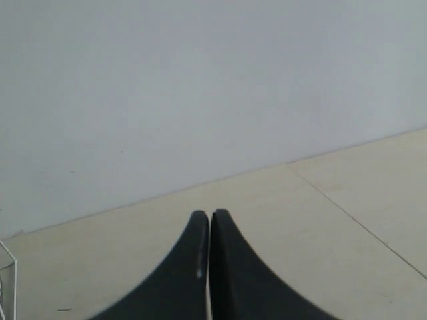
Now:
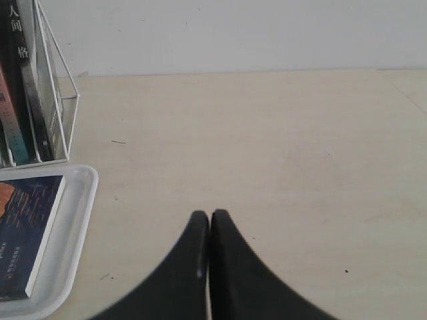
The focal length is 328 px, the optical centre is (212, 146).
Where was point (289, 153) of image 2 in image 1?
hidden
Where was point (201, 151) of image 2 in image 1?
hidden
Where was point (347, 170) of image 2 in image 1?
hidden
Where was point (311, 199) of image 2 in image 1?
out of view
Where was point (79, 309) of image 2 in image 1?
out of view
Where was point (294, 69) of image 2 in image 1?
[219, 179]
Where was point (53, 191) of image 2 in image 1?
out of view
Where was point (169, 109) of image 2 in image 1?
[111, 253]
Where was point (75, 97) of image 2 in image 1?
[13, 263]
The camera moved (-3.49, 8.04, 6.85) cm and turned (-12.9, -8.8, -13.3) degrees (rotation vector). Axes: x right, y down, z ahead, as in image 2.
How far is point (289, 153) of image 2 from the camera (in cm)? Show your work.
Same point in image 1: hidden, so can't triangulate
Estimated depth ≈ 45.1 cm
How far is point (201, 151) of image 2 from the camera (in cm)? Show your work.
Same point in image 1: hidden, so can't triangulate
Estimated depth ≈ 45.6 cm
